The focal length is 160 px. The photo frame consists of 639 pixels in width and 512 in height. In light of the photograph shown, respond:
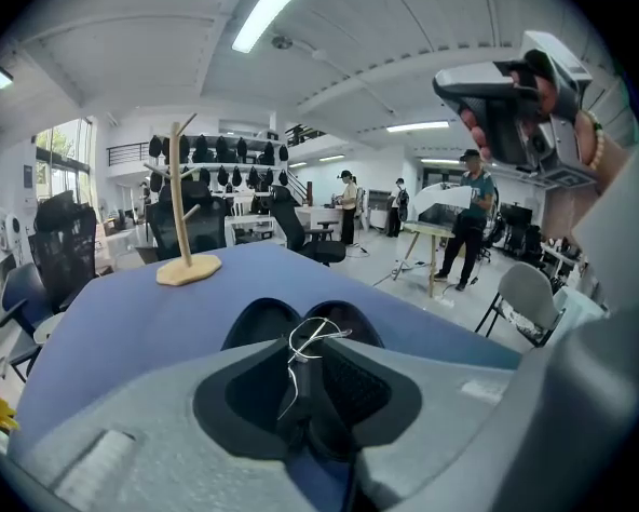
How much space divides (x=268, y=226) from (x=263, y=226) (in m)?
0.081

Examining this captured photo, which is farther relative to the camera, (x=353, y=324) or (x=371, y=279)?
(x=371, y=279)

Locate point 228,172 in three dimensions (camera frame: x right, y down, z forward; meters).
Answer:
(-1.312, -1.235, 2.023)

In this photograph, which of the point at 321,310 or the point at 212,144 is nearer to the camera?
the point at 321,310

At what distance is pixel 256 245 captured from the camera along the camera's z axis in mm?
542

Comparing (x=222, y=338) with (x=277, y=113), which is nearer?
(x=222, y=338)

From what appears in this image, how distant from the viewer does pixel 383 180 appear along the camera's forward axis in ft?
15.826

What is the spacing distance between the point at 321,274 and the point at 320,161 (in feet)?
21.347

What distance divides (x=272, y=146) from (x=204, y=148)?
103.8cm

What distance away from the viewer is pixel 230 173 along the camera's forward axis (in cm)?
205.5

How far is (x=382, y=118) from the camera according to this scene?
2.960m

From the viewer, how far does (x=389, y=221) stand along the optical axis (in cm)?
468.9

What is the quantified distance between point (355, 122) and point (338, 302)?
4650mm

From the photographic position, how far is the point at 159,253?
76.6 centimetres

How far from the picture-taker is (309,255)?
144.5cm

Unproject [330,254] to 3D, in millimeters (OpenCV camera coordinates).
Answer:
(103, -15, 1470)

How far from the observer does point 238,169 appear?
6.475 feet
